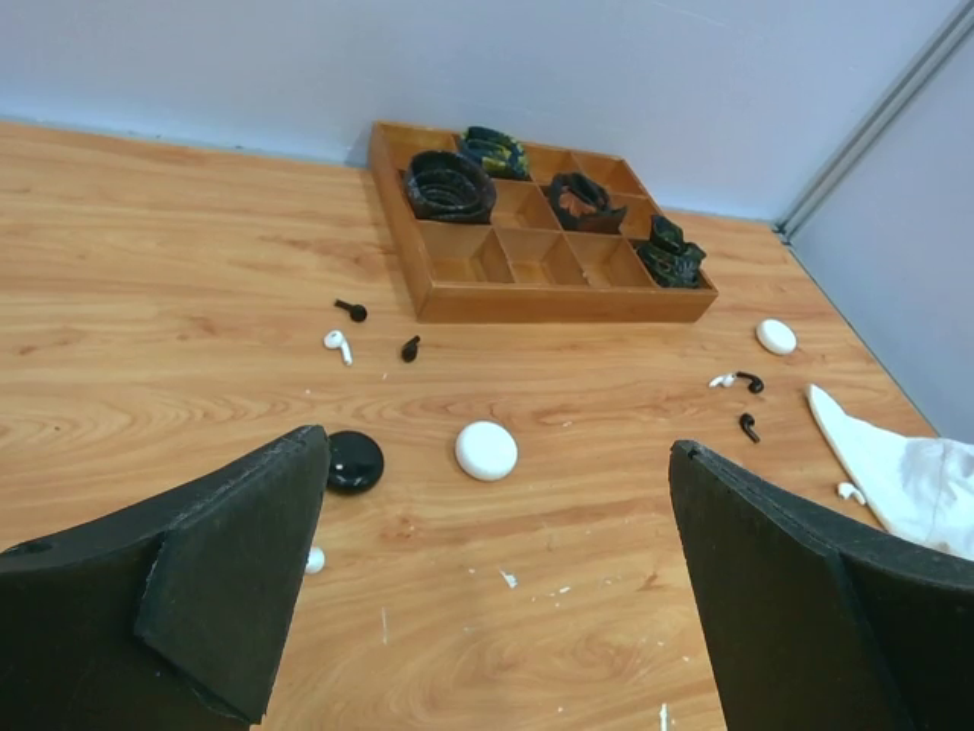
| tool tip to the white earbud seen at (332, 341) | 14.6in. |
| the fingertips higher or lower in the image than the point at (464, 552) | Higher. |
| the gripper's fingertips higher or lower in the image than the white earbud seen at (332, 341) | Lower. |
